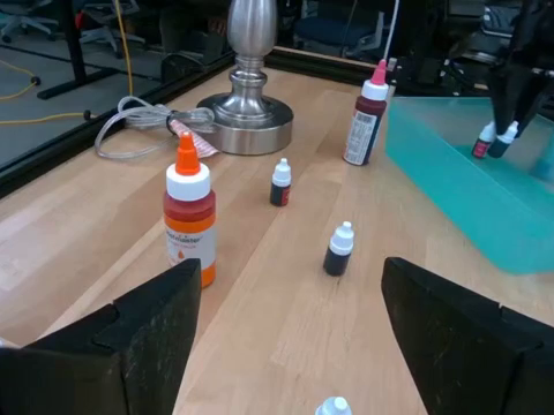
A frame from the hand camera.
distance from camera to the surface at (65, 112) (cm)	252.4
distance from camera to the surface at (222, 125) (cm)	43.9
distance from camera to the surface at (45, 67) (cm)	319.0
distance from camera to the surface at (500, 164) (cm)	52.4
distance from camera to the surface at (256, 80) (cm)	44.8
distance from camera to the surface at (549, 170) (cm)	48.6
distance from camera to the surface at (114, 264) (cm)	29.2
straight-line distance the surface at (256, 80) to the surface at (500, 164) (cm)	35.2
